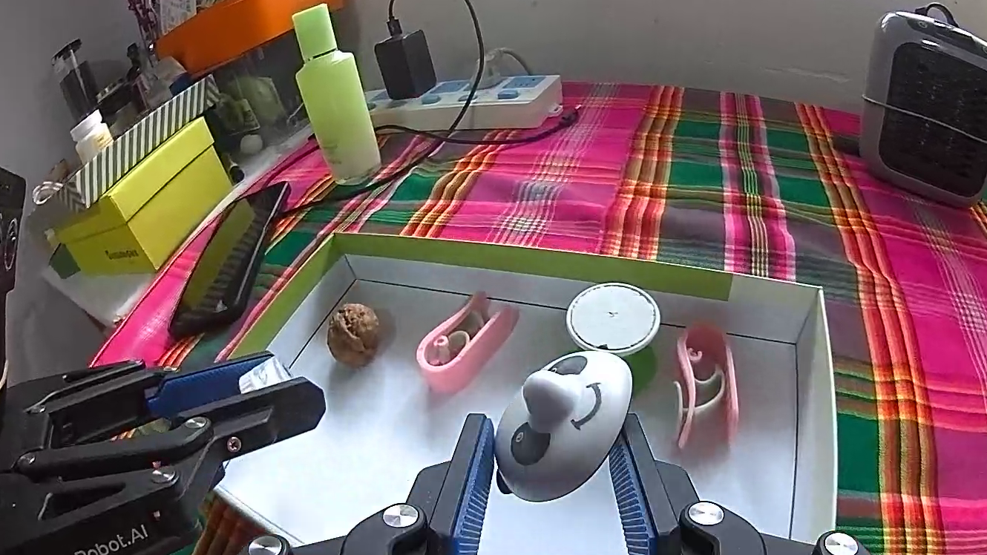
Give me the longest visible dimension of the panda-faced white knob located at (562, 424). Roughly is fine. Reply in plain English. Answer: 4 cm, roughly.
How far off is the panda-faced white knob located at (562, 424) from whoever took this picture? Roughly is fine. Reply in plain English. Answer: The panda-faced white knob located at (562, 424) sits about 10 cm away.
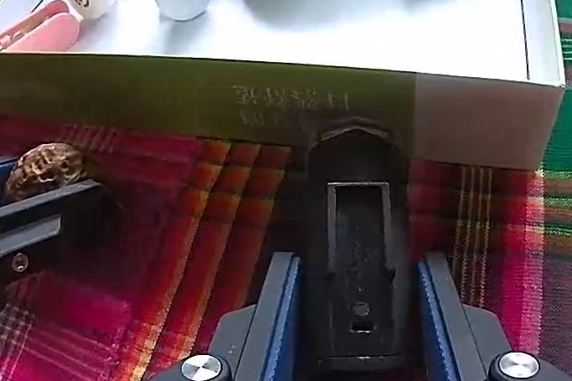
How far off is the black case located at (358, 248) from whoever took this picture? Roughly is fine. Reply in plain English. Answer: The black case located at (358, 248) sits about 11 cm away.
